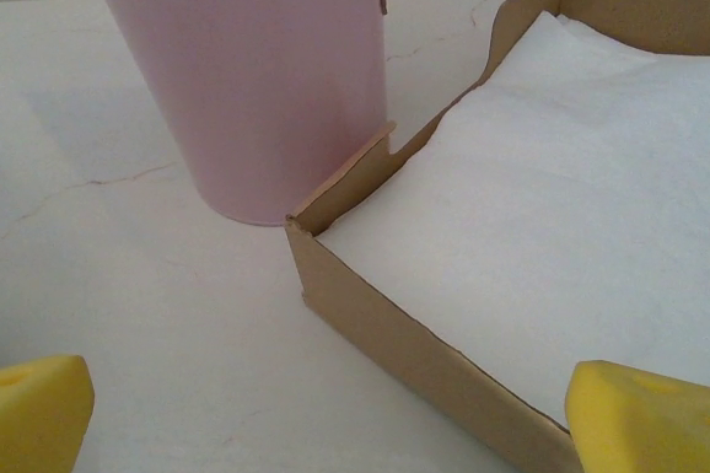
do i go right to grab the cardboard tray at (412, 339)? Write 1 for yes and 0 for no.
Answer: 1
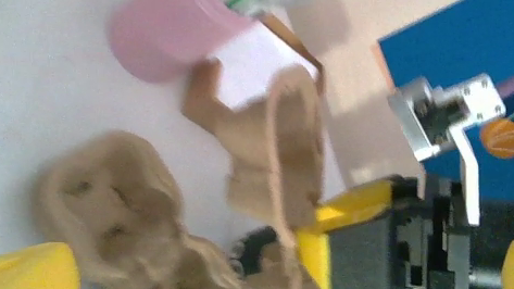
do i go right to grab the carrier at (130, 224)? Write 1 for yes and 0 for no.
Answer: 0
